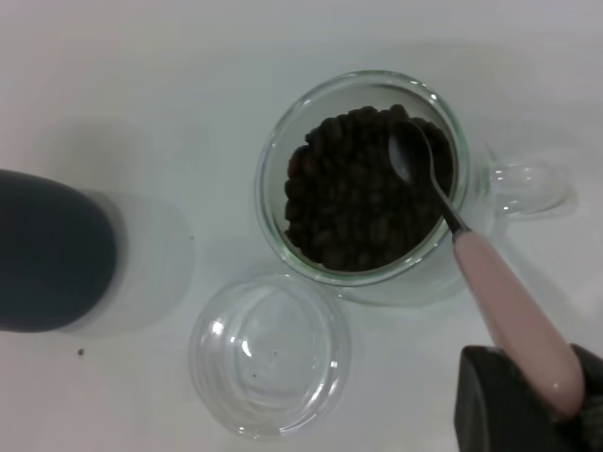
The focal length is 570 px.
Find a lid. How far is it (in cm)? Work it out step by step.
Location: (268, 357)
Edge pixels: (239, 280), (301, 426)
Size in the image = √((301 − 239)² + (426 − 280)²) = 159 px
Real size ≈ 8.6 cm
Distance = focal length × real size / size in the image = 570 × 8.6 / 159 = 30.8 cm
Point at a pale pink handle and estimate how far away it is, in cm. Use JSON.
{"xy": [543, 344], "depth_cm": 11.1}
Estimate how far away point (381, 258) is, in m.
0.23
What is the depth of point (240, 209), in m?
0.33
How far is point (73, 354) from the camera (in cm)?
36.3
